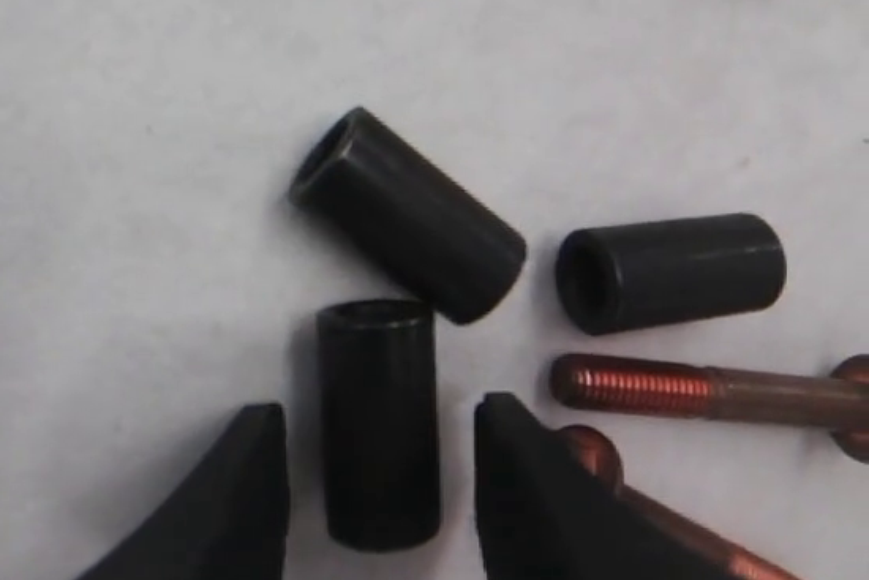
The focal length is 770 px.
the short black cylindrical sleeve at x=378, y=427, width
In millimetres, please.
About 17 mm across.

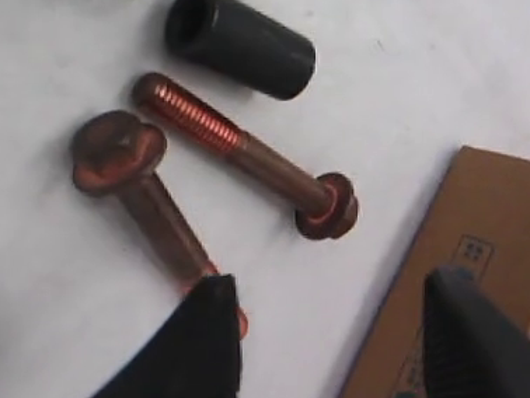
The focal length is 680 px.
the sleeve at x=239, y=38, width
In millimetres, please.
About 17 mm across.

